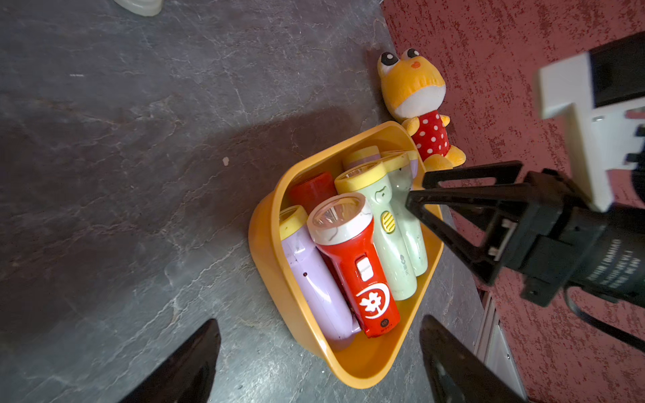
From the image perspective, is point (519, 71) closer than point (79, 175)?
No

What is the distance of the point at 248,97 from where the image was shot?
0.220 meters

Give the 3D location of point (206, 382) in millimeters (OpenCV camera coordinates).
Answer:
(-42, 63, 84)

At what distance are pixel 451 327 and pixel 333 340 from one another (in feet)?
1.037

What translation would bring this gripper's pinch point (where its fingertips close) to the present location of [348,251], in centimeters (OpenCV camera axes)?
(2.0, -1.7, 6.3)

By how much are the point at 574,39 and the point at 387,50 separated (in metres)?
0.295

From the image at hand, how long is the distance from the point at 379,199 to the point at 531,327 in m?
0.619

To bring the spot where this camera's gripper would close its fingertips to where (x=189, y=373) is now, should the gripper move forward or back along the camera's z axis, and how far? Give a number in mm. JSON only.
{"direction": "back", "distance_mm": 22}

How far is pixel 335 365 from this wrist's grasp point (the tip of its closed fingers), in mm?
68

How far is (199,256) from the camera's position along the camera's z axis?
16.5 cm

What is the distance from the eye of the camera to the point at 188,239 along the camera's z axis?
6.40 inches

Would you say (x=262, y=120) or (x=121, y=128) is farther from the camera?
(x=262, y=120)

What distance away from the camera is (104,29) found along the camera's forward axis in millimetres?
156

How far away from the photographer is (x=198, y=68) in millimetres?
193

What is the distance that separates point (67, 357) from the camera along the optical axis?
4.55 inches

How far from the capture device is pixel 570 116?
139mm

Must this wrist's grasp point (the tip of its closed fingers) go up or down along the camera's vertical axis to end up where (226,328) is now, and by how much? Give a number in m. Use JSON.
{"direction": "down", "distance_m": 0.038}

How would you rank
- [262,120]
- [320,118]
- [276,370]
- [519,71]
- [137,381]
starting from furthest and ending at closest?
[519,71]
[320,118]
[262,120]
[276,370]
[137,381]

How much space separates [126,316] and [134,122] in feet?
0.386

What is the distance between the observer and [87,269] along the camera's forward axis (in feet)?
0.416

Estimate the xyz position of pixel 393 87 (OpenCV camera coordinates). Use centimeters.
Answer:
(11.7, -16.7, 36.0)

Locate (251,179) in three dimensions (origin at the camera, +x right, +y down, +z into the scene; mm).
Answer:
(-62, -17, 205)

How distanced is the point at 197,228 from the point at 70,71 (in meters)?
0.117

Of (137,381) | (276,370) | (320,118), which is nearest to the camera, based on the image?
(137,381)

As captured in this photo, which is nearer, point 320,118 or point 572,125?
point 572,125

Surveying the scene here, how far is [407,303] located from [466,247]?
8.1 cm

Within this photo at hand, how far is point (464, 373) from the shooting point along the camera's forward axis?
0.067 meters
